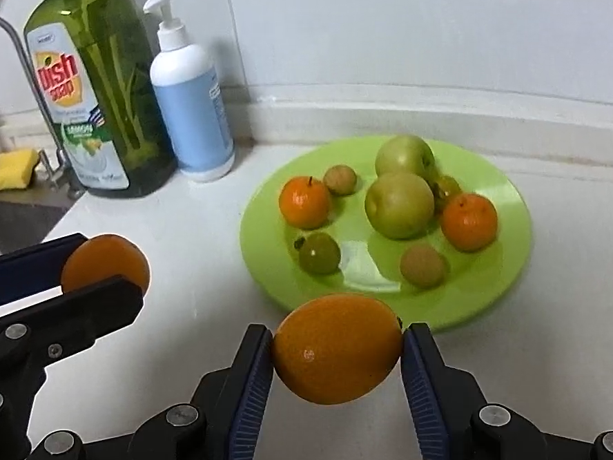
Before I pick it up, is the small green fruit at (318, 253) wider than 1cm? Yes.
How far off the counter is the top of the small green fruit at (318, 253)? Its top is 2.9cm up.
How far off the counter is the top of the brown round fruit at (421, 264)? It reaches 2.8cm.
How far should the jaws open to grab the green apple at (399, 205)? 4.9cm wide.
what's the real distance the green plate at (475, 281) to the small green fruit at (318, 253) Roughly 10.6cm.
